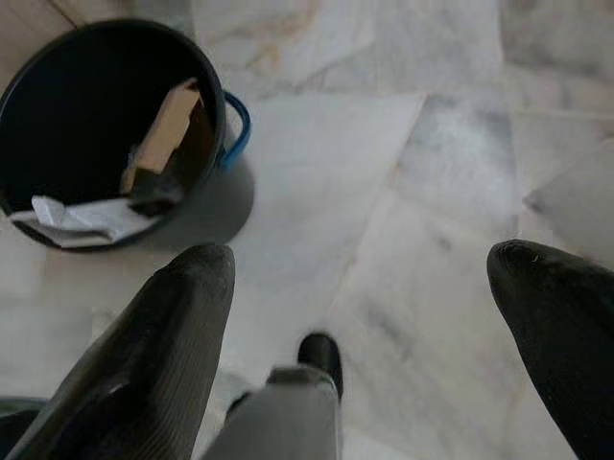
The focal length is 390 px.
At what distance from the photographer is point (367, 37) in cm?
70.3

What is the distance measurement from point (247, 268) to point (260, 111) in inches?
11.30

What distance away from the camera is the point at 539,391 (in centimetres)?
8.4

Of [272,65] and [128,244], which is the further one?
[272,65]

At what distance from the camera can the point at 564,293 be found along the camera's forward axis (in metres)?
0.069

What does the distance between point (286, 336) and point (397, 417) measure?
0.218m

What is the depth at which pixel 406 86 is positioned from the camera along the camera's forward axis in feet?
2.252

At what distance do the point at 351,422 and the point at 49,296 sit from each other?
0.612m

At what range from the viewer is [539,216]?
2.092 feet

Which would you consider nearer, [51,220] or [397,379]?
[51,220]

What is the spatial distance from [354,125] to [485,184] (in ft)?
0.802

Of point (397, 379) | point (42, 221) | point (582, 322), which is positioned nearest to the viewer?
point (582, 322)

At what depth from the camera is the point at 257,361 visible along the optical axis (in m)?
0.665

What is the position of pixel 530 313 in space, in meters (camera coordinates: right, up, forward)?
(0.047, -0.019, 0.082)

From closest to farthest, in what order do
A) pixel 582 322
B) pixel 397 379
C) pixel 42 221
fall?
pixel 582 322
pixel 42 221
pixel 397 379

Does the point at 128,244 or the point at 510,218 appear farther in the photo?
the point at 510,218

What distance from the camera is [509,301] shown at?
91 millimetres

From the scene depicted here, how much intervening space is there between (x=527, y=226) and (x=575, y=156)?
14.0 cm

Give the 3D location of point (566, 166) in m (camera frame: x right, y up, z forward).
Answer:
(0.428, 0.096, 0.639)

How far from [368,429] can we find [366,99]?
1.825 ft

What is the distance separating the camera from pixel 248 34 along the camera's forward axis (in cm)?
73.4

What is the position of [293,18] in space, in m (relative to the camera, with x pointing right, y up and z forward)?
(-0.024, 0.384, 0.726)

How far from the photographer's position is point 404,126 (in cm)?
67.9
